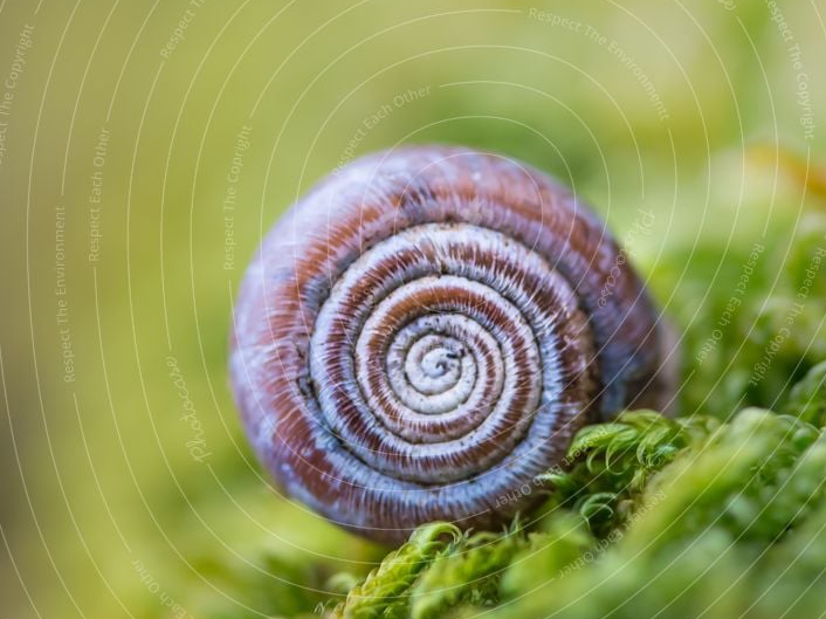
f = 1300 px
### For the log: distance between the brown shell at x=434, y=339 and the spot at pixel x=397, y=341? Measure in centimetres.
0.1 centimetres

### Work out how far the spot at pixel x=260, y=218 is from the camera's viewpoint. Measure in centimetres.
4.1 centimetres

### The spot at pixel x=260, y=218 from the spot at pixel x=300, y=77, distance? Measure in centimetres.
0.5 centimetres

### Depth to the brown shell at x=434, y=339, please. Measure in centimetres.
3.4 centimetres

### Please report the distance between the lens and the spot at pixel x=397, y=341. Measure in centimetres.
3.4 centimetres

